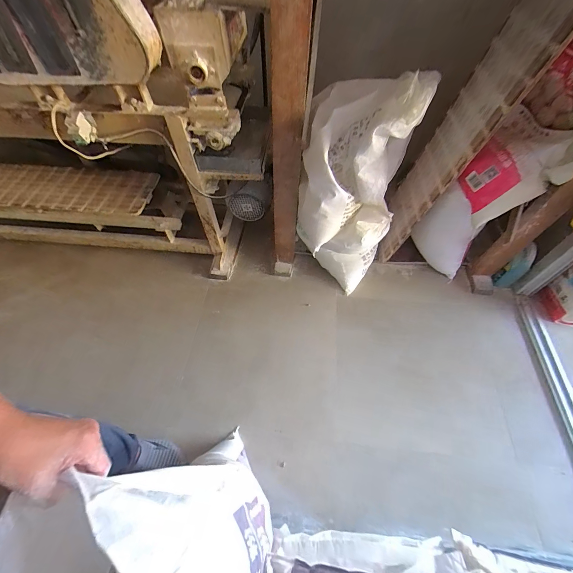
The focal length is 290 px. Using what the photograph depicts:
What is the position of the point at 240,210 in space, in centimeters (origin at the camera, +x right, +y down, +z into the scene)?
(-19.4, -32.0, 121.9)

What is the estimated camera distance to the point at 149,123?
2.917ft

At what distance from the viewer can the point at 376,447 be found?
985mm

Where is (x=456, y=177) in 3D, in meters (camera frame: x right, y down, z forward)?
(0.560, -0.359, 0.954)

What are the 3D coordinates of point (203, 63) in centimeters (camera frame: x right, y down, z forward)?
(-21.4, -57.8, 75.1)

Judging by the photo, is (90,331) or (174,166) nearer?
(90,331)

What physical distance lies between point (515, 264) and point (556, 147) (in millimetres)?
531

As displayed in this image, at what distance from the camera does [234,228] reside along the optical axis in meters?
1.42

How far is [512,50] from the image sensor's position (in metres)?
0.80

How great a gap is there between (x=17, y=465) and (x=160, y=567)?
181 millimetres

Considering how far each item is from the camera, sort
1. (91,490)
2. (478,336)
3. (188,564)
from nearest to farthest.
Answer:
(91,490) < (188,564) < (478,336)

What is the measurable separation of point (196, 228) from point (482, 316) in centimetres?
137.9

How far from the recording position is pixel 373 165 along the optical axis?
828 millimetres

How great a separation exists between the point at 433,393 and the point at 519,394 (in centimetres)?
30.1

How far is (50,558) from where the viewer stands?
1.342 ft

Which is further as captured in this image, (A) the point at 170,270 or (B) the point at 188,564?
(A) the point at 170,270

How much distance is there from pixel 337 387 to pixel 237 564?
0.75 meters

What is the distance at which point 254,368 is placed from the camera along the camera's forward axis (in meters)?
1.18

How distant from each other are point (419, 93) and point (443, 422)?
3.317ft

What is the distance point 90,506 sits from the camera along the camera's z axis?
29.5 cm

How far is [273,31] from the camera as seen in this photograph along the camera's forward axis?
0.71 meters

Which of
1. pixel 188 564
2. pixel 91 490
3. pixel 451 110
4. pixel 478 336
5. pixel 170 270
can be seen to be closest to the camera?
pixel 91 490
